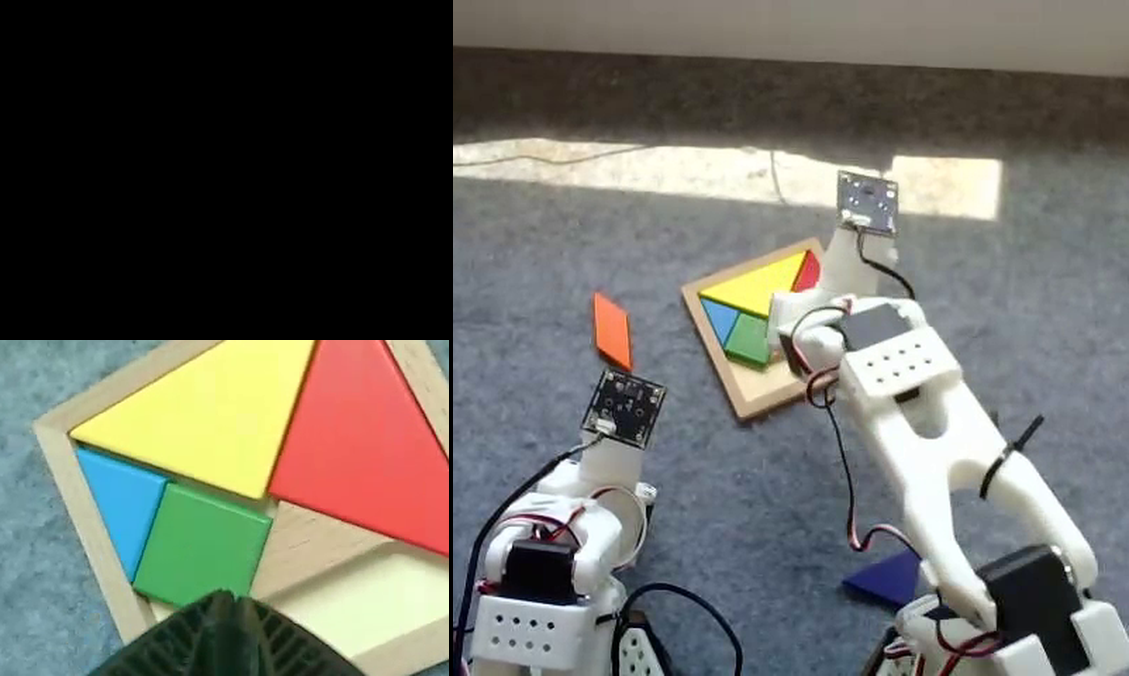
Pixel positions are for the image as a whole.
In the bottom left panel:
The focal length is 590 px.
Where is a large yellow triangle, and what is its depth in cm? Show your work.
Position in the image: (212, 406)
Opposite edges: (201, 356), (270, 474)
Span in pixels = sqrt((270 - 201)^2 + (474 - 356)^2) = 137 px
True span ≈ 4.2 cm
Depth = focal length * true span / span in pixels = 590 * 4.2 / 137 = 18.1 cm
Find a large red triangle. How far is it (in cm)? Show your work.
Position in the image: (376, 445)
Opposite edges: (280, 499), (425, 421)
Span in pixels = sqrt((425 - 280)^2 + (499 - 421)^2) = 165 px
True span ≈ 4.6 cm
Depth = focal length * true span / span in pixels = 590 * 4.6 / 165 = 16.4 cm
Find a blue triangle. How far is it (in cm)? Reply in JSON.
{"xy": [116, 504], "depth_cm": 18.5}
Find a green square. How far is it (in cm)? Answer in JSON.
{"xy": [202, 546], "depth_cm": 17.6}
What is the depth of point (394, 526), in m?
0.162
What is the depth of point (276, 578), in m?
0.171
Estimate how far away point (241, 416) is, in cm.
17.5
